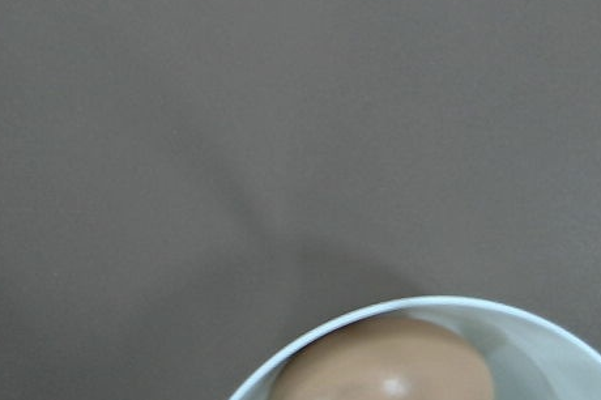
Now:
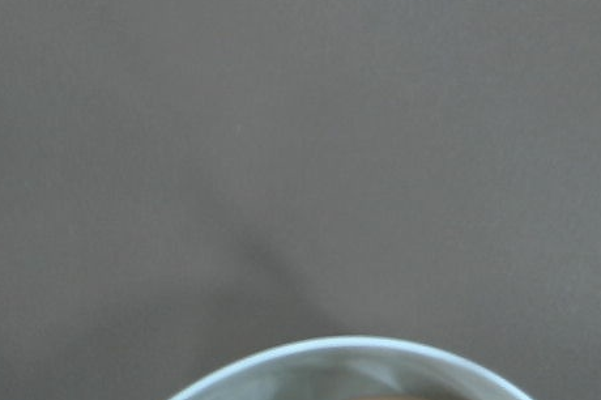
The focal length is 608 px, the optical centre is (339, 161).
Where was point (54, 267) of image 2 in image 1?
[186, 213]
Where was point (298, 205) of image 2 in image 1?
[407, 178]
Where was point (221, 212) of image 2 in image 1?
[338, 177]
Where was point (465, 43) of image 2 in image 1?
[571, 42]
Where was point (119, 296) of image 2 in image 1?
[242, 244]
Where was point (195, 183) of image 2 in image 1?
[317, 149]
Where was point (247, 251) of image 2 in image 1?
[358, 215]
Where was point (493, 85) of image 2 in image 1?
[593, 83]
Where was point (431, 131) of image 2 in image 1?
[533, 121]
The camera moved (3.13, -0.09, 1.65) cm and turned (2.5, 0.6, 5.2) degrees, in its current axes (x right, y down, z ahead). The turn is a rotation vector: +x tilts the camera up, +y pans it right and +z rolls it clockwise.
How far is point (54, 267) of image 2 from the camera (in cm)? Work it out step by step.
Same point in image 1: (186, 213)
Lens distortion: small
With the camera's turn undone = (186, 213) rotated by (-2.5, -0.6, -5.2) degrees = (185, 254)
Parallax in x = 185 - 54 = 131 px
Pixels from centre = 185 - 339 = -154 px
Depth = (focal length × move right - pixels from centre × move ahead) / parallax = (608 × 3.13 - (-154) × 1.65) / 131 = (1903.04 - (-254.1)) / 131 = 2157.14 / 131 = 16.5 cm
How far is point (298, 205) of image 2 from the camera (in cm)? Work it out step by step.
Same point in image 1: (407, 178)
Lens distortion: small
With the camera's turn undone = (407, 178) rotated by (-2.5, -0.6, -5.2) degrees = (403, 199)
Parallax in x = 403 - 298 = 105 px
Pixels from centre = 403 - 339 = 64 px
Depth = (focal length × move right - pixels from centre × move ahead) / parallax = (608 × 3.13 - 64 × 1.65) / 105 = (1903.04 - 105.6) / 105 = 1797.44 / 105 = 17.1 cm
